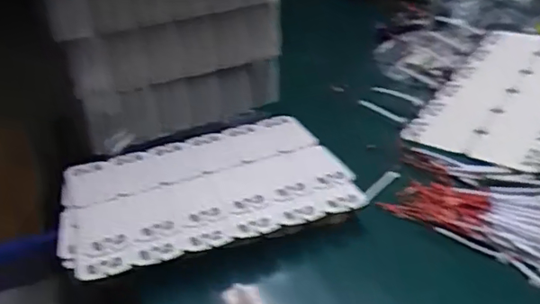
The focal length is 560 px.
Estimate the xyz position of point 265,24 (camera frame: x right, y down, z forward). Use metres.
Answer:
(-0.006, -0.174, 0.768)

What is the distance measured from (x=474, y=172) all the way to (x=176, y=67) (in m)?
0.402

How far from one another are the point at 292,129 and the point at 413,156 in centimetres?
15.7

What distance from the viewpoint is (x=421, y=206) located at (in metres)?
0.608

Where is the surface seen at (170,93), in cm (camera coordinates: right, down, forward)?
(-13.0, -7.7, 73.5)

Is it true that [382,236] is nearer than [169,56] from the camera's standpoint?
Yes

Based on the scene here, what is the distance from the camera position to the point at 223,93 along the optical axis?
2.579 feet

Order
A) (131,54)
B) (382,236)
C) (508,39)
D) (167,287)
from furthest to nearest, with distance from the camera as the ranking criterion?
(508,39) → (131,54) → (382,236) → (167,287)

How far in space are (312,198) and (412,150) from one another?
0.181 metres

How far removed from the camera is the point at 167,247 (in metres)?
0.538

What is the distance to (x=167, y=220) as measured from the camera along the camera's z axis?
1.868ft

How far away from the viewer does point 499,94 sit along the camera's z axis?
0.776m

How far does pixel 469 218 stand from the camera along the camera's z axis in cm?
58.1

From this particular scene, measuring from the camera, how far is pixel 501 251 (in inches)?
21.53

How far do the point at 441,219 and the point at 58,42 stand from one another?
0.482 metres

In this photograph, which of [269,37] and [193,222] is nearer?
[193,222]

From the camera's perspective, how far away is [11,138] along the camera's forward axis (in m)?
1.430

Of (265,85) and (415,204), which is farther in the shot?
(265,85)

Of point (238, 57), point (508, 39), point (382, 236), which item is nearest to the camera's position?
point (382, 236)

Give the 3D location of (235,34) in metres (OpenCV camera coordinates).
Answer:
(-0.047, -0.158, 0.757)

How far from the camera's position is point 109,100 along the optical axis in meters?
0.736

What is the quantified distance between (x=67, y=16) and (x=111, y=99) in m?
0.136

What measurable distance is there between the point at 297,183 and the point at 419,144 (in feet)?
0.655
